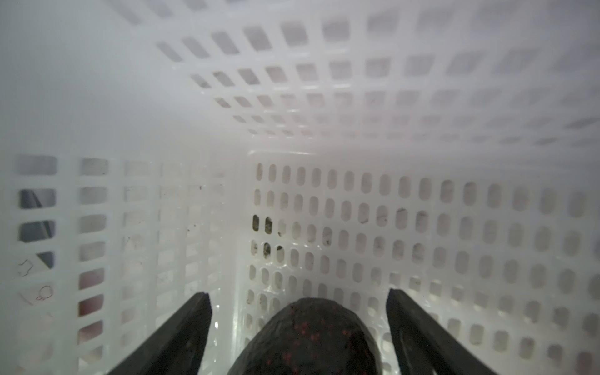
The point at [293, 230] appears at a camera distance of 13.7 cm.
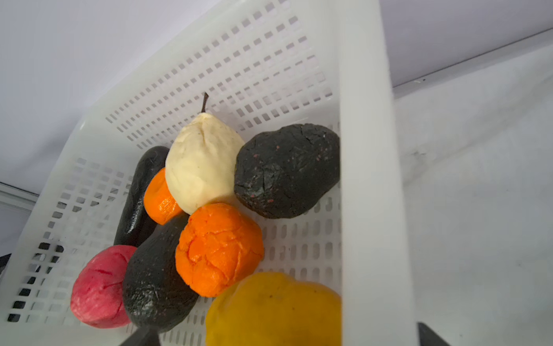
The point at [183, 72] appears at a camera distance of 23.6 cm.
